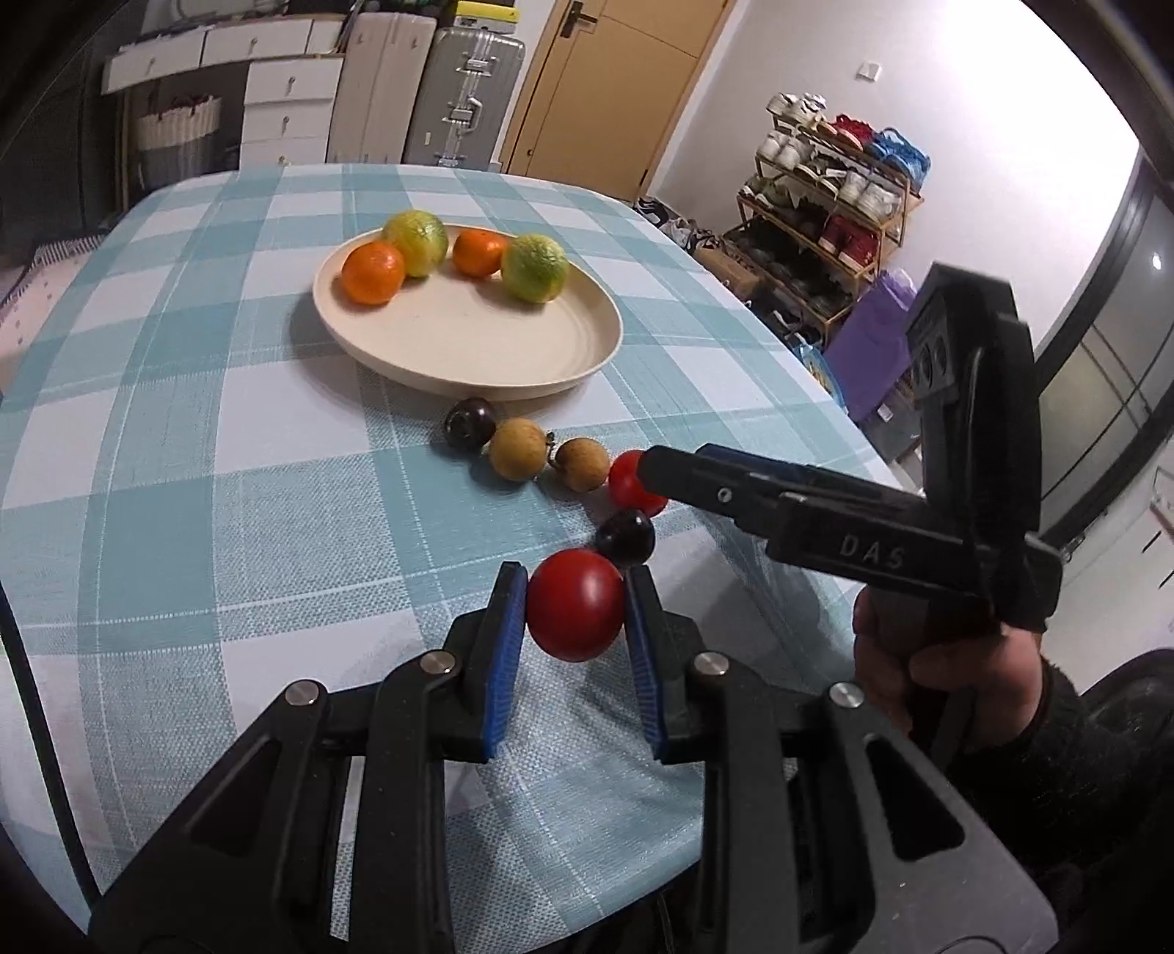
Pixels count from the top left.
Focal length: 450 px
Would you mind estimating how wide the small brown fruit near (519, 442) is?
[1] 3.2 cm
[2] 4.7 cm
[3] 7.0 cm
1
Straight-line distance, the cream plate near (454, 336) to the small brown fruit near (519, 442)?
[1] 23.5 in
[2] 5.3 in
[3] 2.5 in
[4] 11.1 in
2
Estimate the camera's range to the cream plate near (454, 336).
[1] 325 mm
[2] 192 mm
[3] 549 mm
1
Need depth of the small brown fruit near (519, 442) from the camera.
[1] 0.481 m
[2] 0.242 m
2
